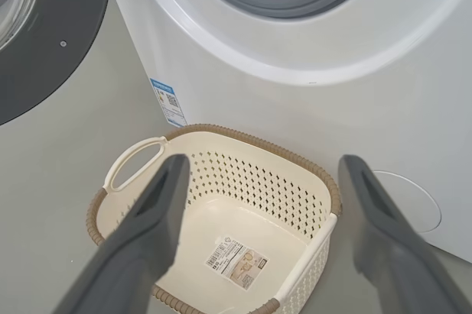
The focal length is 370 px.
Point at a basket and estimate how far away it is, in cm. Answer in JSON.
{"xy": [239, 280], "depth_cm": 48.1}
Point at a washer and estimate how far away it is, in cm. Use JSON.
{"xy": [392, 66], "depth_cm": 33.9}
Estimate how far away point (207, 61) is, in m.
0.522
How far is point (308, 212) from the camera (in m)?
0.482
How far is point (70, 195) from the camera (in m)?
0.660
